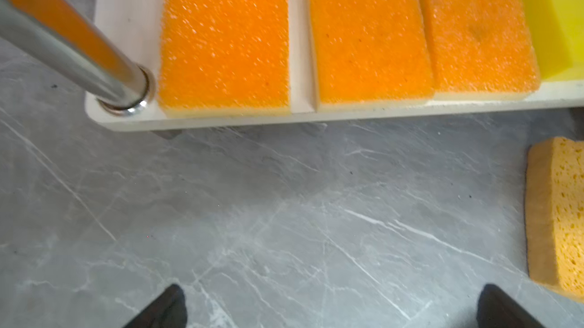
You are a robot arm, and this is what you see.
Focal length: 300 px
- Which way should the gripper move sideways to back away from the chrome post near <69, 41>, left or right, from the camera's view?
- Right.
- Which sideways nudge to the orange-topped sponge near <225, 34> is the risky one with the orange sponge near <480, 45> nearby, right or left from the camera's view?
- Right.
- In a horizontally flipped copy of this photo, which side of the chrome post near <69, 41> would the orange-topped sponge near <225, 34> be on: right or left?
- Left.
